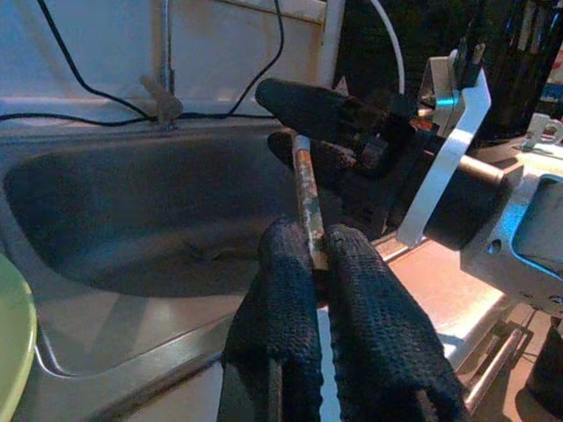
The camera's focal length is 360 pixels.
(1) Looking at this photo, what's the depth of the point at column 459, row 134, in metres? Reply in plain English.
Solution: The point at column 459, row 134 sits 0.159 m from the camera.
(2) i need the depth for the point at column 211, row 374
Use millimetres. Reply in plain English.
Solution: The distance between the lens and the point at column 211, row 374 is 166 mm.
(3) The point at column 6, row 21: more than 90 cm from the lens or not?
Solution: nope
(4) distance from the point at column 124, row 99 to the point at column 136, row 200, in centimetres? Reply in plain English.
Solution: The Euclidean distance from the point at column 124, row 99 to the point at column 136, row 200 measures 15.4 cm.
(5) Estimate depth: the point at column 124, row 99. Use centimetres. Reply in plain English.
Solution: The point at column 124, row 99 is at a depth of 52.3 cm.
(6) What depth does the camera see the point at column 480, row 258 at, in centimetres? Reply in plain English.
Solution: Looking through the camera, the point at column 480, row 258 is about 15.4 cm away.
